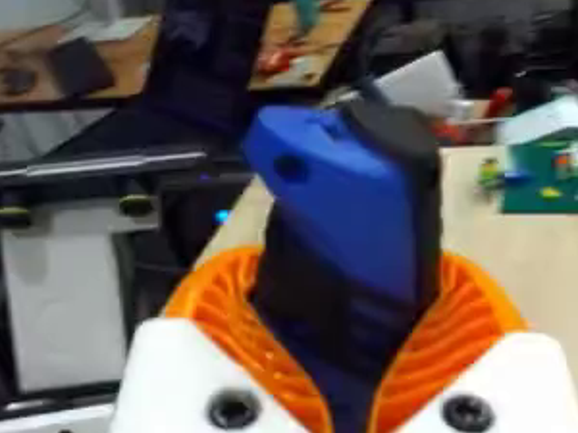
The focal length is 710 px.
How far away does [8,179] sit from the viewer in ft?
1.23

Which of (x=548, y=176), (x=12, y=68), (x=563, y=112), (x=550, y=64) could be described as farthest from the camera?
(x=550, y=64)

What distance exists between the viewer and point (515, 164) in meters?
0.86

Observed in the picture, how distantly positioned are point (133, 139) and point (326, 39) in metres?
0.72

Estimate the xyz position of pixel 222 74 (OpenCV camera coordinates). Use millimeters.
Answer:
(-102, -221, 1102)

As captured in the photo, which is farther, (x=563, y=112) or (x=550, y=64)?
(x=550, y=64)

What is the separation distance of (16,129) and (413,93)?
7.220ft

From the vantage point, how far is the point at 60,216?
0.39 meters

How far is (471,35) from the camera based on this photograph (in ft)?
9.54

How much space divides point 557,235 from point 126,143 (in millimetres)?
717

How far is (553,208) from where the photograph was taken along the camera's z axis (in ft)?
2.51

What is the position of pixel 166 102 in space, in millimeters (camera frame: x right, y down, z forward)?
(-210, -196, 1231)

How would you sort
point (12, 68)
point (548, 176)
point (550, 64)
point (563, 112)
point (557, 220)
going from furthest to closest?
1. point (550, 64)
2. point (12, 68)
3. point (563, 112)
4. point (548, 176)
5. point (557, 220)

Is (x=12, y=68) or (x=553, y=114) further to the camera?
(x=12, y=68)

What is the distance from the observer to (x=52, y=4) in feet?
10.13

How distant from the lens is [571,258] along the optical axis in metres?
0.69

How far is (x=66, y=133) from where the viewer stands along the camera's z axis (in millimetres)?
3184

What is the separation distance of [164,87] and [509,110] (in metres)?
0.58

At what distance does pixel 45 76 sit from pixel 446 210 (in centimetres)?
139.1

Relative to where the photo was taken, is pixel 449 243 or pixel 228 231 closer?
pixel 449 243

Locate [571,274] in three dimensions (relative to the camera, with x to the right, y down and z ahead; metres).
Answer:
(0.274, 0.056, 0.669)

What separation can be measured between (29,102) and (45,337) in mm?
1478

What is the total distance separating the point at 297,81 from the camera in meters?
1.53
